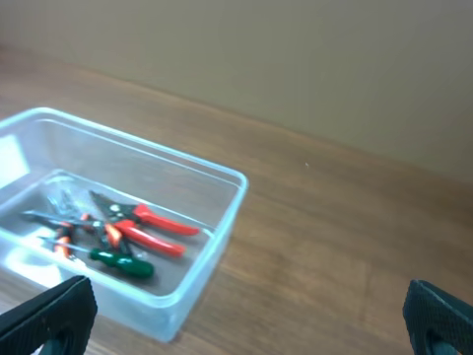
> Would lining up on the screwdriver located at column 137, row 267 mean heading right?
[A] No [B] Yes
A
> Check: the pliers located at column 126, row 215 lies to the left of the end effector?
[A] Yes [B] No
A
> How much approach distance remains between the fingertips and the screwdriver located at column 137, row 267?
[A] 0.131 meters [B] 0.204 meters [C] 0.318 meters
B
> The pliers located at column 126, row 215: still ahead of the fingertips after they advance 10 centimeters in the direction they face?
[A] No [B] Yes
B
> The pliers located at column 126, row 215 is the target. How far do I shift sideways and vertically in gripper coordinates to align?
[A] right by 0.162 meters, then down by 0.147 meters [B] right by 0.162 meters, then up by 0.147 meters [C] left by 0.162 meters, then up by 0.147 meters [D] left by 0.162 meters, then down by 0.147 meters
D
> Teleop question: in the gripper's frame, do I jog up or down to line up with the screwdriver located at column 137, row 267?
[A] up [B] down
B
